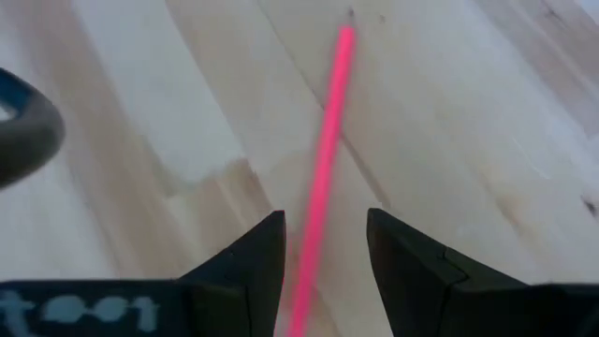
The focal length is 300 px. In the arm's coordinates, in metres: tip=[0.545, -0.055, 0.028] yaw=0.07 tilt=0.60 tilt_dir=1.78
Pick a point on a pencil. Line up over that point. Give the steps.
Pencil: at (334, 103)
Going straight down, the gripper lands at: (330, 228)
Gap right in the image ≈ 0.004 m
Gap up in the image ≈ 0.059 m
Image right, in the arm's axes = (cos(yaw), sin(yaw)) = (cos(0.07), sin(0.07)) = (0.998, 0.070)
Image up, in the arm's axes = (-sin(yaw), cos(yaw)) = (-0.070, 0.998)
Move = gap right × image right + gap up × image up = 0.004 × (0.998, 0.070) + 0.059 × (-0.070, 0.998) = (0.000, 0.059) m
Goal = tip + move = (0.545, -0.055) + (0.000, 0.059) = (0.545, 0.004) m
Distance to move = √(0.000² + 0.059²) = 0.059 m
Lined up already (within 0.02 m)? 0.059 ≥ 0.02, so no
